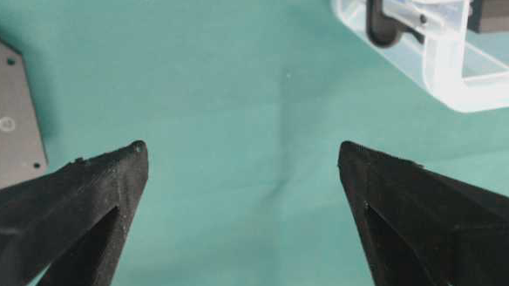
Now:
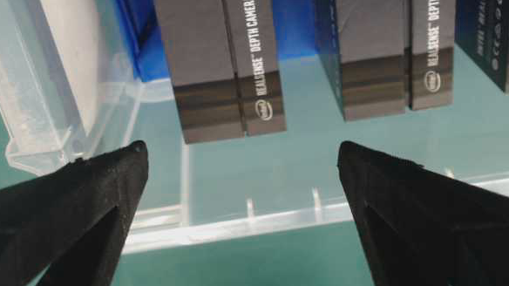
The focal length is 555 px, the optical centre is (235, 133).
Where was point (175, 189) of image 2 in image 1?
[492, 64]
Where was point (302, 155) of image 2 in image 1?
out of view
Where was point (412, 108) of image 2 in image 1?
out of view
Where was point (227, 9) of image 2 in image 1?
out of view
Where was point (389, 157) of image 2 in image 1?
on the gripper
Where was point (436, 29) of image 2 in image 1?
out of view
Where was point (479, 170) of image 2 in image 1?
out of view
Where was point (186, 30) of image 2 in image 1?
out of view
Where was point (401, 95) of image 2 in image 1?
out of view
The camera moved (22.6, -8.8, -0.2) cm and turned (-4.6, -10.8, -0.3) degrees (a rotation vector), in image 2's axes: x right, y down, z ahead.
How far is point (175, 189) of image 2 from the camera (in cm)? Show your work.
Match in image 1: (492, 64)
Lens distortion: small
With the camera's turn undone = (492, 64) rotated by (4.6, 10.8, 0.3) degrees = (639, 9)
Disparity in x = 639 - 175 = 464 px
Pixels from centre = 639 - 235 = 404 px
Depth = (focal length * move right - pixels from centre * move ahead) / disparity = (555 * 22.6 - 404 * (-0.2)) / 464 = (12543 - (-80.8)) / 464 = 12623.8 / 464 = 27.2 cm
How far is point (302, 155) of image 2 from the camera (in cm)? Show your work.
Match in image 1: out of view, so can't triangulate
Depth ~ 28.4 cm
